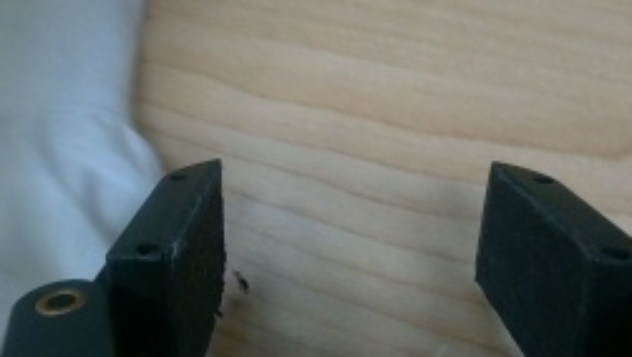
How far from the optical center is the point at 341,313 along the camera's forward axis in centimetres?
11.3

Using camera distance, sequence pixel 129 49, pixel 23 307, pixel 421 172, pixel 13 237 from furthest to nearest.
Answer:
pixel 129 49
pixel 421 172
pixel 13 237
pixel 23 307

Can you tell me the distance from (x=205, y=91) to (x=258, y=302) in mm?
61

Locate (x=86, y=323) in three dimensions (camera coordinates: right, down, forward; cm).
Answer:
(-2.7, 1.7, 6.3)

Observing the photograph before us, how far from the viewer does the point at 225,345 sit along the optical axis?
0.111 metres

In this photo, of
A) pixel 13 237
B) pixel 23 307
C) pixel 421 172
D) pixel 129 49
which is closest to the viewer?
pixel 23 307

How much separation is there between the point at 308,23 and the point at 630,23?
87 mm

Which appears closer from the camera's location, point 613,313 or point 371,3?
point 613,313

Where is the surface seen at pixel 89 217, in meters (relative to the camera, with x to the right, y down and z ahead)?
(-0.046, 0.008, 0.110)

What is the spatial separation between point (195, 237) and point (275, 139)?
0.059 metres

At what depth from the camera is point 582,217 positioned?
7.6 cm

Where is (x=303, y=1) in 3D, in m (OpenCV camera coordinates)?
(-0.004, -0.052, 0.161)

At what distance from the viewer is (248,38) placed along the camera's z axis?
15.5cm

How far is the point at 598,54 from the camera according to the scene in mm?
145

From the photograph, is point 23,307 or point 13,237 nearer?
point 23,307

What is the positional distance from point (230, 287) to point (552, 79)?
0.096 metres

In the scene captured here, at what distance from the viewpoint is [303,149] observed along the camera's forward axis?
5.29 inches

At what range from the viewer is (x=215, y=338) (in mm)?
112

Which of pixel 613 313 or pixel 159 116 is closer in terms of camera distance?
pixel 613 313

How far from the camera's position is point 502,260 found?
8.8 centimetres

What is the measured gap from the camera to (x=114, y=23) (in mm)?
155

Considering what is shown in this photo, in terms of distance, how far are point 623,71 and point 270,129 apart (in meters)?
0.091

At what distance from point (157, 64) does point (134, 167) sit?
4.5 cm
